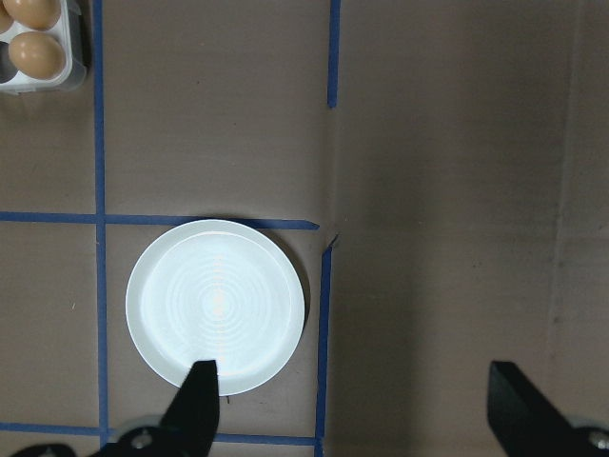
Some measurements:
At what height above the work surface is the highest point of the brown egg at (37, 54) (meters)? 0.057m
